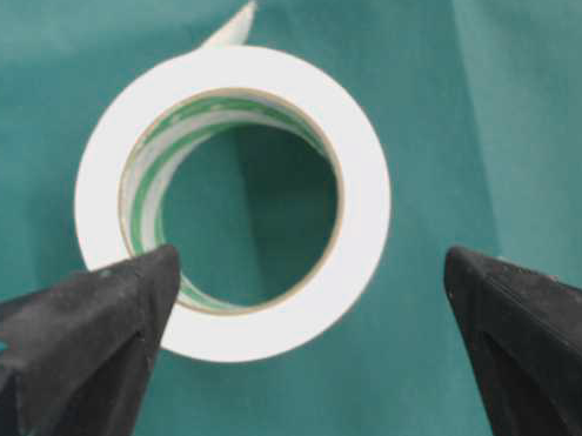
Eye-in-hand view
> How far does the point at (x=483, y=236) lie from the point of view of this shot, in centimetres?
28.5 centimetres
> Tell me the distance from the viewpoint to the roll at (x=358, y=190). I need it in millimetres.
241 millimetres
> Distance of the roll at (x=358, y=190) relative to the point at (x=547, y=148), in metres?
0.093 metres
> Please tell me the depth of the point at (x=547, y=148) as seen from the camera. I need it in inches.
11.4 inches
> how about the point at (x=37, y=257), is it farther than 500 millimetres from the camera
no
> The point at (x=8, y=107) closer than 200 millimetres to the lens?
no
